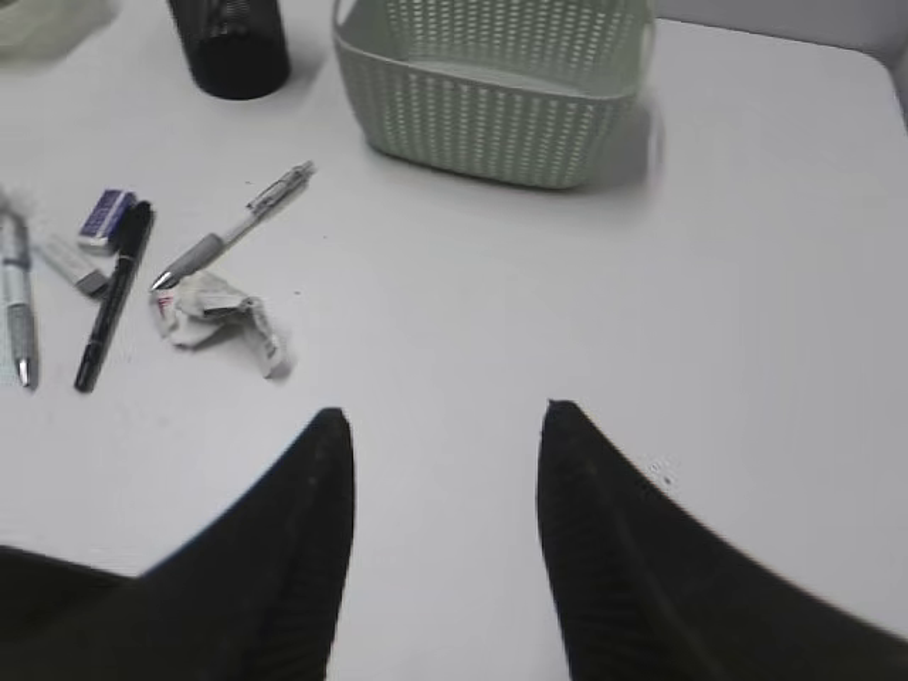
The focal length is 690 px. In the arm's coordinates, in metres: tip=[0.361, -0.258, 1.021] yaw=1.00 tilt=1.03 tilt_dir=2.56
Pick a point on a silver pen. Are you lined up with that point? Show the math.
Silver pen: pixel (203, 254)
Where the gripper would land if lowered straight down: (430, 667)
Offset right in the picture ~ -0.141 m
Offset up in the picture ~ 0.230 m
Picture right, in the arm's axes = (cos(yaw), sin(yaw)) = (cos(1.00), sin(1.00)) = (0.540, 0.841)
Picture up, in the arm's axes = (-sin(yaw), cos(yaw)) = (-0.841, 0.540)
Move = offset right * picture right + offset up * picture up = -0.141 * (0.540, 0.841) + 0.230 * (-0.841, 0.540) = (-0.270, 0.006) m
Target = tip + move = (0.361, -0.258) + (-0.270, 0.006) = (0.091, -0.252) m
Distance to move = sqrt((-0.270)**2 + 0.006**2) = 0.270 m
Lined up (within 0.02 m)? 0.270 >= 0.02, so no
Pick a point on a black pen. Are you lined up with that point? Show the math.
Black pen: pixel (134, 230)
Where the gripper would land if lowered straight down: (430, 667)
Offset right in the picture ~ -0.186 m
Offset up in the picture ~ 0.248 m
Picture right, in the arm's axes = (cos(yaw), sin(yaw)) = (cos(1.00), sin(1.00)) = (0.540, 0.841)
Picture up, in the arm's axes = (-sin(yaw), cos(yaw)) = (-0.841, 0.540)
Move = offset right * picture right + offset up * picture up = -0.186 * (0.540, 0.841) + 0.248 * (-0.841, 0.540) = (-0.309, -0.023) m
Target = tip + move = (0.361, -0.258) + (-0.309, -0.023) = (0.052, -0.281) m
Distance to move = sqrt((-0.309)**2 + (-0.023)**2) = 0.310 m
Lined up (within 0.02 m)? 0.310 >= 0.02, so no
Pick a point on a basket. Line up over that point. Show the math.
Basket: pixel (505, 91)
Where the gripper would land if lowered straight down: (430, 667)
Offset right in the picture ~ 0.043 m
Offset up in the picture ~ 0.298 m
Picture right, in the arm's axes = (cos(yaw), sin(yaw)) = (cos(1.00), sin(1.00)) = (0.540, 0.841)
Picture up, in the arm's axes = (-sin(yaw), cos(yaw)) = (-0.841, 0.540)
Move = offset right * picture right + offset up * picture up = 0.043 * (0.540, 0.841) + 0.298 * (-0.841, 0.540) = (-0.227, 0.197) m
Target = tip + move = (0.361, -0.258) + (-0.227, 0.197) = (0.134, -0.061) m
Distance to move = sqrt((-0.227)**2 + 0.197**2) = 0.301 m
Lined up before moving (within 0.02 m)? 0.301 >= 0.02, so no
